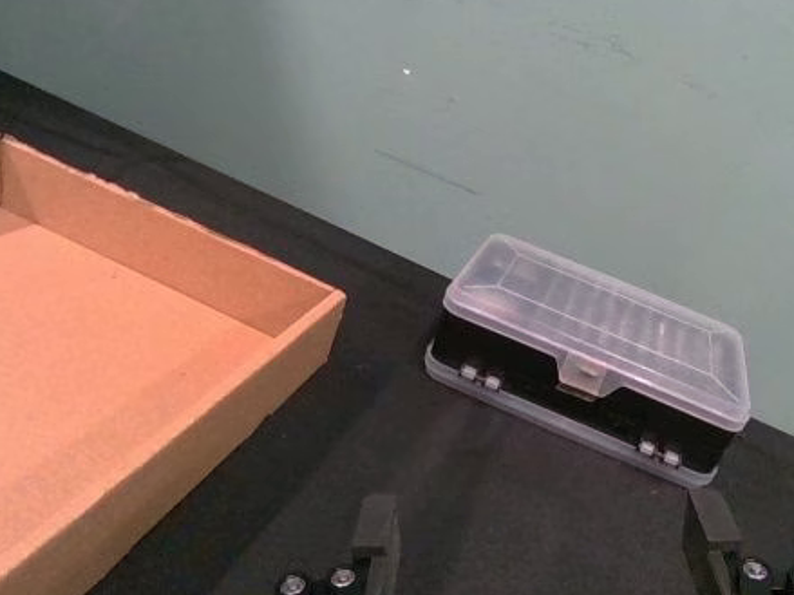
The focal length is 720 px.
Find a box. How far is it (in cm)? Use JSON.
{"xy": [545, 337], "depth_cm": 33.7}
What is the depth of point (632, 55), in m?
0.63
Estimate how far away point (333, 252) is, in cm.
44.0
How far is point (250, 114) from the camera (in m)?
0.79
